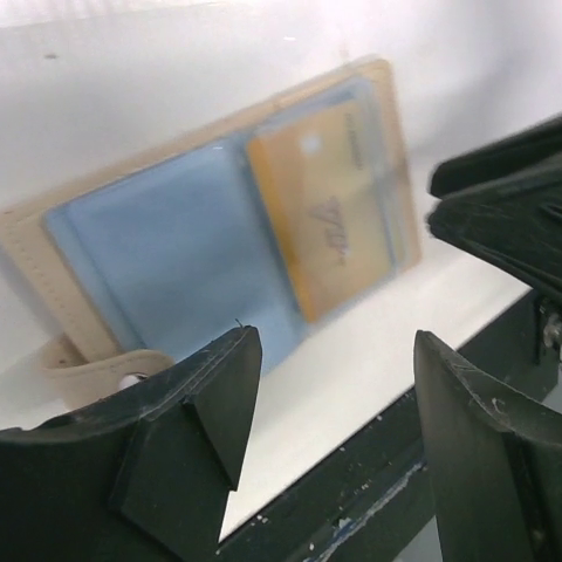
Am I, at my fingertips, closer than 2 inches to the yellow credit card at (314,175)? Write 1 for yes and 0 for no.
Answer:
0
